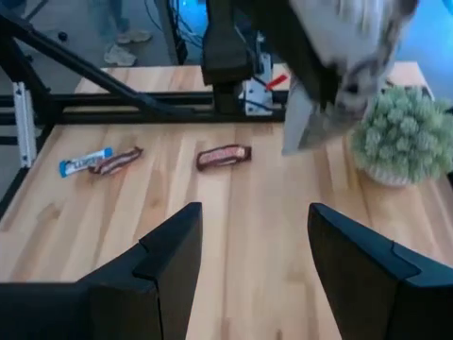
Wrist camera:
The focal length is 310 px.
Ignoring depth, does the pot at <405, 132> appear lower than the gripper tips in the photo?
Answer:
No.
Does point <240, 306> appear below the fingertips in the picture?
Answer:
Yes.
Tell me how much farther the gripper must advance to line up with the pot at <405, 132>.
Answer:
11.4 in.
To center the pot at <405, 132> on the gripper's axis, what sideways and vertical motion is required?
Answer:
8.3 in right and 1.6 in down.
